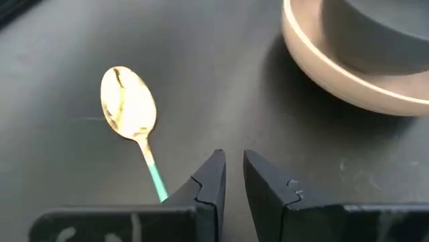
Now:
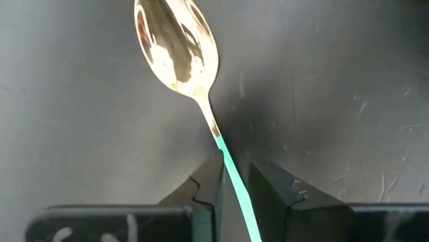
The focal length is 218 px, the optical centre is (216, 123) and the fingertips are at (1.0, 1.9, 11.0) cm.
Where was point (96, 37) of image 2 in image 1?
[64, 106]
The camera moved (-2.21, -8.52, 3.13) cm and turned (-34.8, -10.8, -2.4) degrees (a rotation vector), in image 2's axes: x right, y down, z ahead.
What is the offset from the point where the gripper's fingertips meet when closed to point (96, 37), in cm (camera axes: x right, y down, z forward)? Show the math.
Match in image 1: (64, 106)
Lens distortion: small
Without the rotation = (64, 106) rotated by (34.8, 10.8, 2.4) degrees = (92, -50)
Parallax in y = -50 − 37 = -87 px
Pixels from centre = -50 − 123 = -173 px
Depth = (focal length × move down − pixels from centre × move ahead) / parallax = (218 × (-8.52) − (-173) × 3.13) / (-87) = (-1857.36 − (-541.49)) / (-87) = -1315.87 / (-87) = 15.1 cm
Right of the camera = (x − centre x) × depth / focal length = (96 − 216) × 15.1 / 218 = -8.3 cm
Down from the camera = (y − centre y) × depth / focal length = (37 − 123) × 15.1 / 218 = -6.0 cm
From the fingertips = (right, down, depth) − fingertips = (-8.3, -6.0, 15.1) − (1.0, 1.9, 11.0) = (-9.3, -7.9, 4.1) cm
Is that point where the fingertips would close? no
